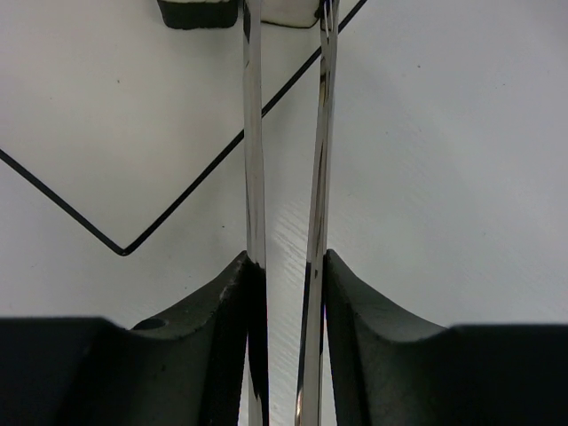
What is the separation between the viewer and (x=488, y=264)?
22.6 cm

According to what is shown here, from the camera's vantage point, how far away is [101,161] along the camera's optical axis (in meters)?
0.179

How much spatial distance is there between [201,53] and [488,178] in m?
0.196

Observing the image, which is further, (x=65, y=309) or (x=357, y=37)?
(x=357, y=37)

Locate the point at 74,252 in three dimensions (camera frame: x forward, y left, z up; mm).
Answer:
(177, 110, -20)

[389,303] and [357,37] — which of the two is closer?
[389,303]

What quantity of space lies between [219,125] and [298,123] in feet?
0.151

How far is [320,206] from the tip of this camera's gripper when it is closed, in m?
0.064

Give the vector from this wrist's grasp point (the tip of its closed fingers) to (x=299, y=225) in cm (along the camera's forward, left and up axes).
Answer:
(5.3, -0.8, 1.2)

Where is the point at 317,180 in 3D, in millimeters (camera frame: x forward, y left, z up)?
(205, -17, 20)

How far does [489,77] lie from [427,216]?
10.8cm

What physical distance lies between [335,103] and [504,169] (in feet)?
0.411

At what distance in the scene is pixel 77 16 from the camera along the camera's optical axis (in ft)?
0.586

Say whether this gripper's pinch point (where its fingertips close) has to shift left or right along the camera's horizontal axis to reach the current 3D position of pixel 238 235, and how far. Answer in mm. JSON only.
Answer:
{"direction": "left", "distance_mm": 27}

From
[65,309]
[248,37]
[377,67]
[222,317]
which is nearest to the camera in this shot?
[222,317]

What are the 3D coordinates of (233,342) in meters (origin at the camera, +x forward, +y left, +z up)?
(0.082, 0.013, -0.030)

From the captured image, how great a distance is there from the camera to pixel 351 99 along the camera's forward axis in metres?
0.213

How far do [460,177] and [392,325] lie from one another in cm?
18.4

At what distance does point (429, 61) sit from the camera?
22.6 centimetres

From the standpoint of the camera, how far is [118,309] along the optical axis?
0.180 metres

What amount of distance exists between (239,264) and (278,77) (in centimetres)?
12.3

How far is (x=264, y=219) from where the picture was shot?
19.8 centimetres

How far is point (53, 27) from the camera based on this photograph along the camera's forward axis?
0.176 metres

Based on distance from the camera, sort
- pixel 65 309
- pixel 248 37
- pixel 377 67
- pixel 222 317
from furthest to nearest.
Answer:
pixel 377 67, pixel 248 37, pixel 65 309, pixel 222 317

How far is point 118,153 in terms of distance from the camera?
0.591 feet

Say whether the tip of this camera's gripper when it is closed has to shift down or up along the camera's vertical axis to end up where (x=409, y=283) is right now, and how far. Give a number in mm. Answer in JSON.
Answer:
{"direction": "down", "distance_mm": 24}

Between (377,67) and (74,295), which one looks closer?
(74,295)
